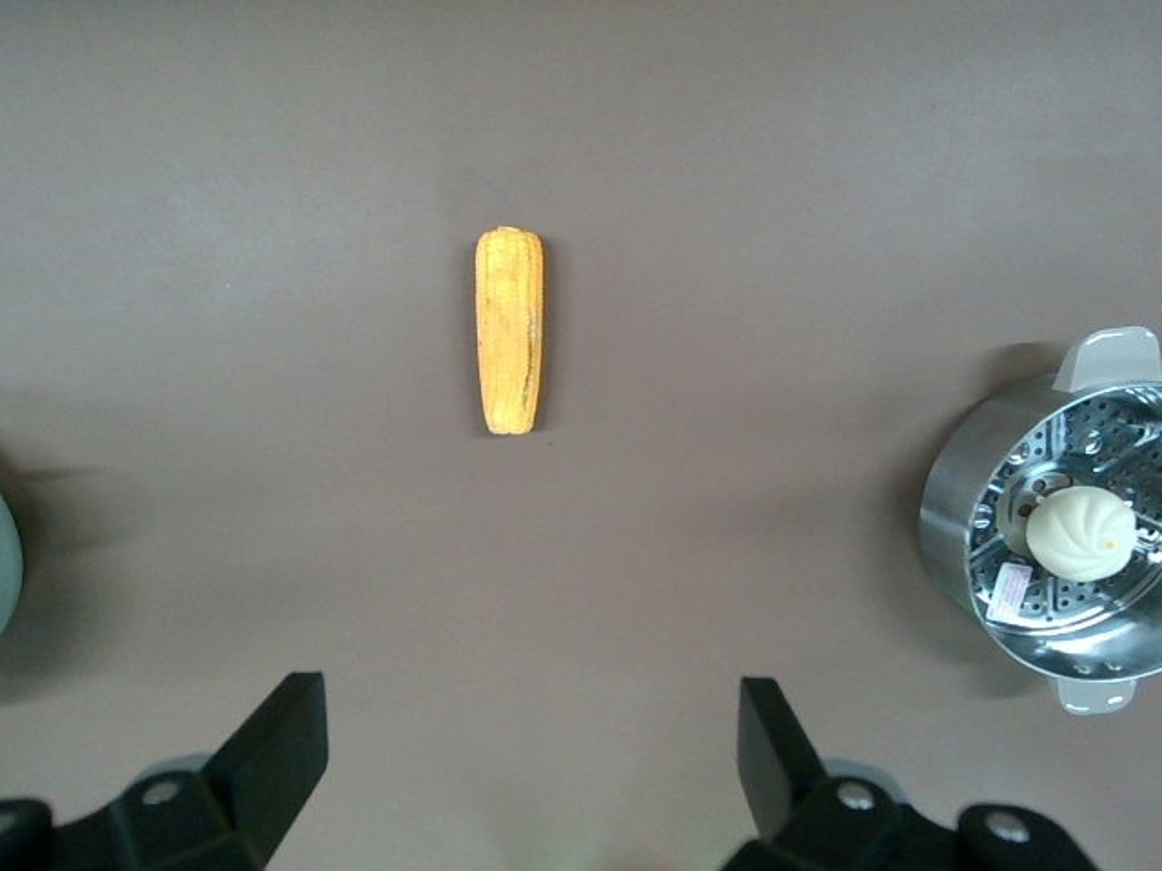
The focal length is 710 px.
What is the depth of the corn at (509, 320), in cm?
52.6
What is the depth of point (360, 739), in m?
0.638
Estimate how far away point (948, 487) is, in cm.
55.8
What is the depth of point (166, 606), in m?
0.608
